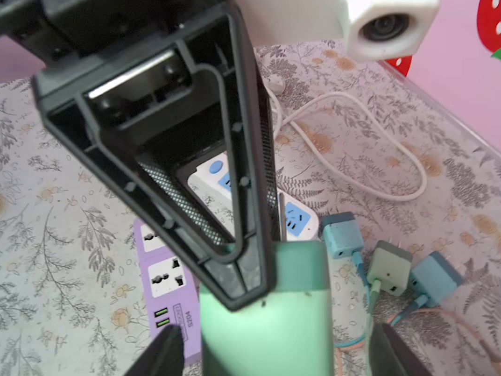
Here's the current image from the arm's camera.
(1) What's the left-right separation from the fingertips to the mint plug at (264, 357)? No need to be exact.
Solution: left by 4 millimeters
